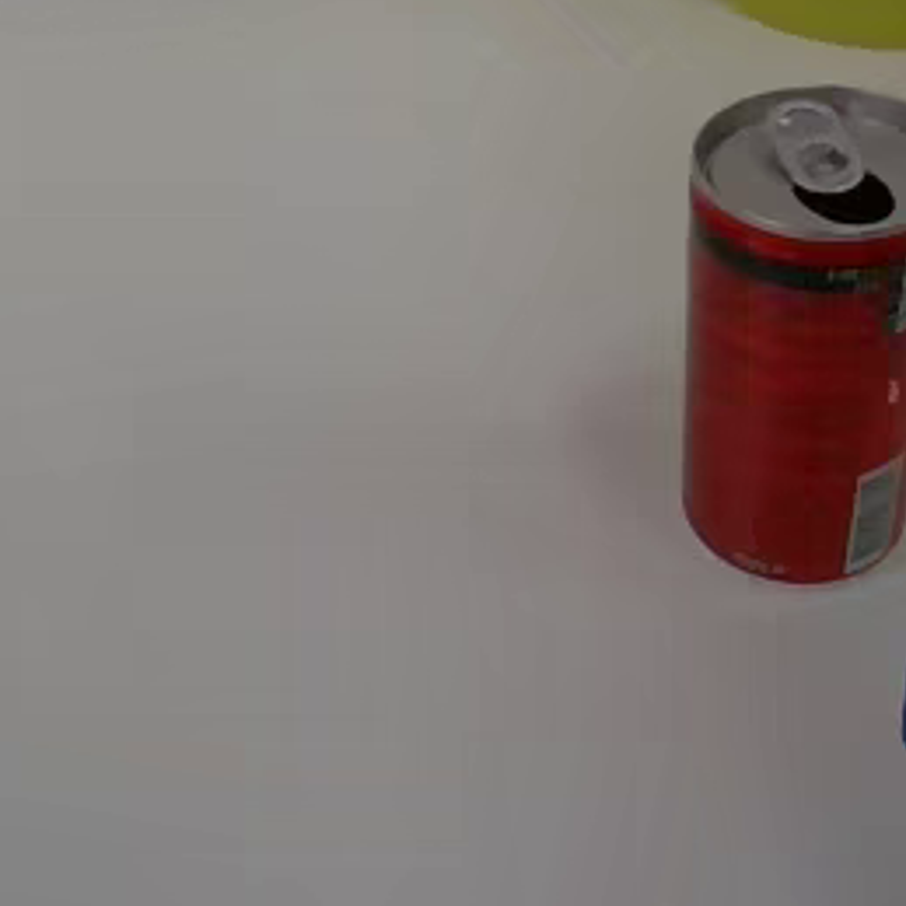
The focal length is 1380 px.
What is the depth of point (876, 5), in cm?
48.8
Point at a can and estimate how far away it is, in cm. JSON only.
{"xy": [816, 274], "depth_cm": 25.8}
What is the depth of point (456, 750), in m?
0.282
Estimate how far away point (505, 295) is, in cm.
40.7
